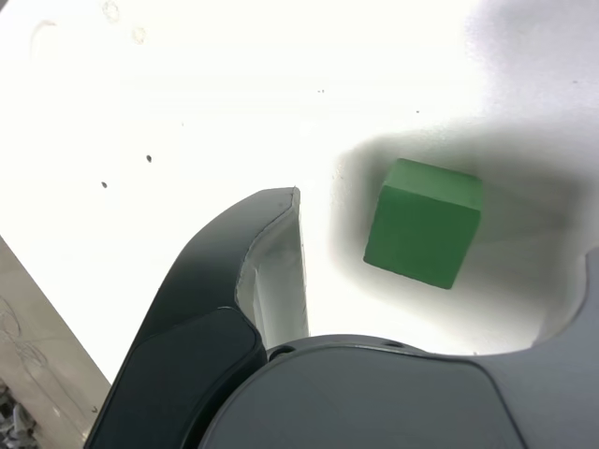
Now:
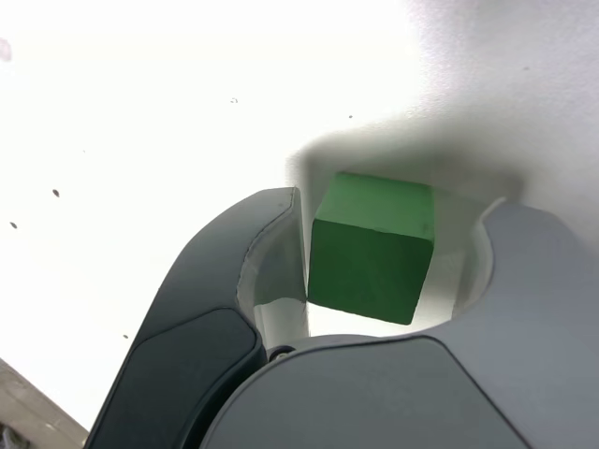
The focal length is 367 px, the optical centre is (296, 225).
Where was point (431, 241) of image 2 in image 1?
[479, 212]
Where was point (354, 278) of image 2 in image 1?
[407, 241]
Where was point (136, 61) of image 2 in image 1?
[245, 50]
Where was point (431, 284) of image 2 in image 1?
[469, 272]
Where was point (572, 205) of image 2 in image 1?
out of view
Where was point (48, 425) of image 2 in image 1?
[55, 409]
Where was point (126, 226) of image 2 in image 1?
[202, 193]
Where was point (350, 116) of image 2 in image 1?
[417, 111]
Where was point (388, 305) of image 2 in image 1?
[434, 269]
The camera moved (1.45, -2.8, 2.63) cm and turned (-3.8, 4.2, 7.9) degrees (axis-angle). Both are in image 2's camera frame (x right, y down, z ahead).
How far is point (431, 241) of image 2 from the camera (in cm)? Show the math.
Match in image 1: (479, 212)
Lens distortion: small
Without the rotation = (479, 212) rotated by (3.8, -4.2, -7.9) degrees = (443, 166)
Shift in y = 166 − 241 = -75 px
Pixels from centre = 166 − 225 = -59 px
Depth = (focal length × move down − pixels from centre × move ahead) ÷ shift = (367 × (-2.8) − (-59) × 2.63) ÷ (-75) = (-1027.6 − (-155.17)) ÷ (-75) = -872.43 ÷ (-75) = 11.6 cm
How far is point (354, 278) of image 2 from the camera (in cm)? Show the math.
Match in image 1: (407, 241)
Lens distortion: small
Without the rotation = (407, 241) rotated by (3.8, -4.2, -7.9) degrees = (378, 203)
Shift in y = 203 − 278 = -75 px
Pixels from centre = 203 − 225 = -22 px
Depth = (focal length × move down − pixels from centre × move ahead) ÷ shift = (367 × (-2.8) − (-22) × 2.63) ÷ (-75) = (-1027.6 − (-57.86)) ÷ (-75) = -969.74 ÷ (-75) = 12.9 cm
